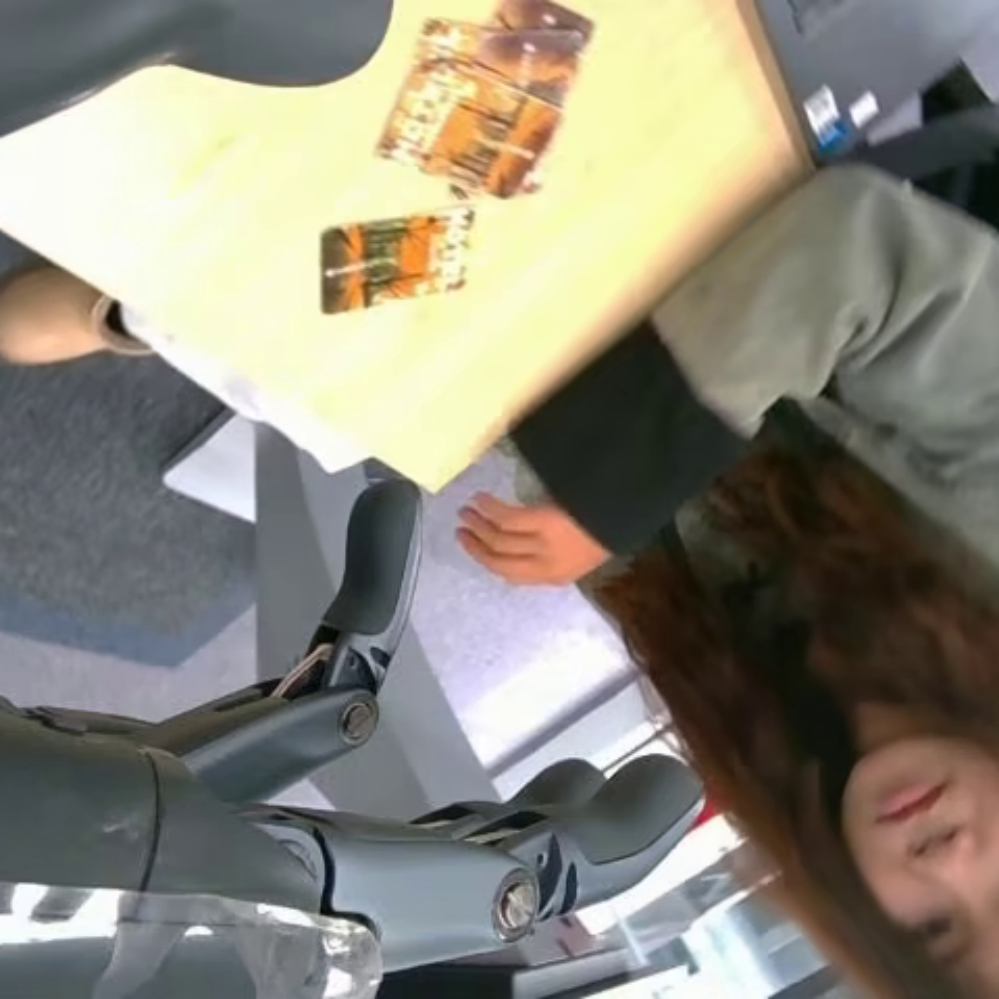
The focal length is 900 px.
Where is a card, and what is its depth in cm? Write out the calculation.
Position in the image: (394, 259)
Opposite edges: (321, 272), (467, 249)
Size in the image = √((467 - 321)² + (272 - 249)²) = 148 px
Physical size ≈ 8.2 cm
Depth = focal length · physical size / size in the image = 900 · 8.2 / 148 = 49.9 cm
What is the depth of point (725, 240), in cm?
57.2
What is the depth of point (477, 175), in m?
0.452
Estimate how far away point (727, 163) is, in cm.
52.3
